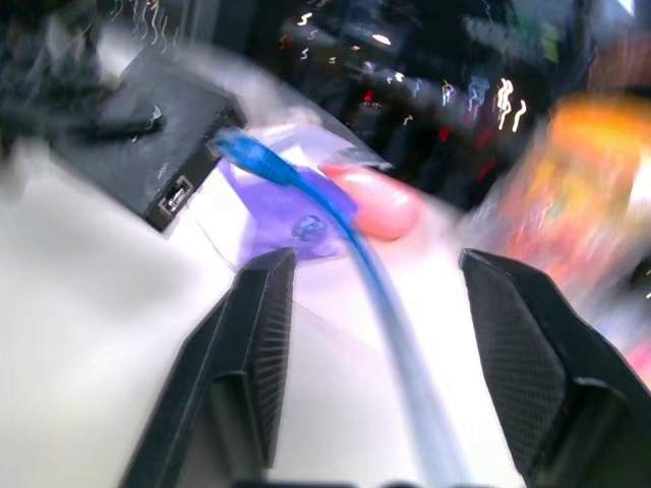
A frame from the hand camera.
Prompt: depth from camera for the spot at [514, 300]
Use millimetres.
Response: 74 millimetres.

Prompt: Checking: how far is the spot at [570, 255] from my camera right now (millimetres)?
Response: 432 millimetres.

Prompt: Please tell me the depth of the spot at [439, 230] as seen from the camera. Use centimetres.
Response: 49.5 centimetres.

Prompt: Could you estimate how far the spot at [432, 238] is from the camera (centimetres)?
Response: 50.0 centimetres.

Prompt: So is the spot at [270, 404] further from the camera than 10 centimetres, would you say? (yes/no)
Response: No.

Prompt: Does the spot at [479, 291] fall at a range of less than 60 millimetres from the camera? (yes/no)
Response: No.

